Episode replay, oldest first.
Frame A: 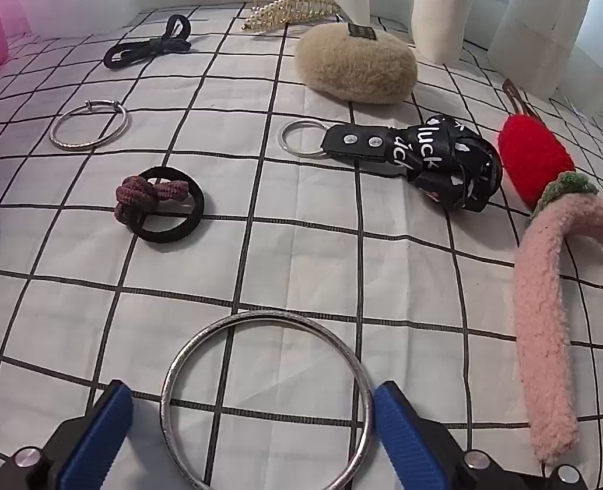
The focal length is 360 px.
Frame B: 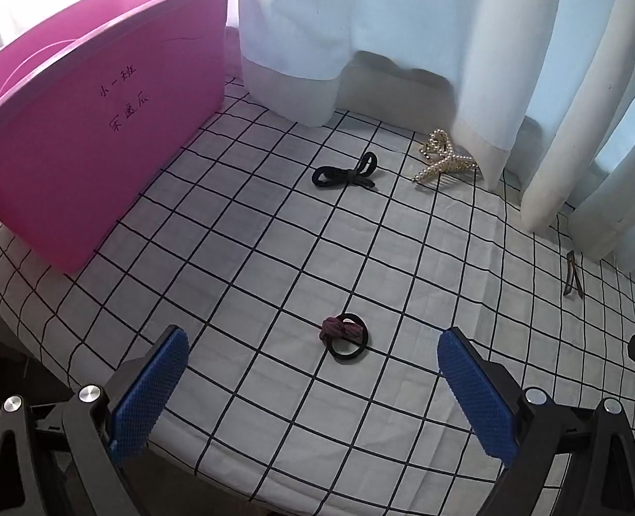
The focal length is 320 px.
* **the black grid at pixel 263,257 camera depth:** 27.3 cm
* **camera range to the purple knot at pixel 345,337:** 24.2 cm
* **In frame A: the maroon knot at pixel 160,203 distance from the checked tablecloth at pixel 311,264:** 7.2 cm
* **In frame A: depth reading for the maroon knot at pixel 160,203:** 14.9 cm
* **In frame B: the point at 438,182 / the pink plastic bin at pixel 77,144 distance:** 36.4 cm
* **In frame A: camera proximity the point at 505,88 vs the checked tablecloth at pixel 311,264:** the checked tablecloth at pixel 311,264
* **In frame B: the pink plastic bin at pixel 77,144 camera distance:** 17.4 cm
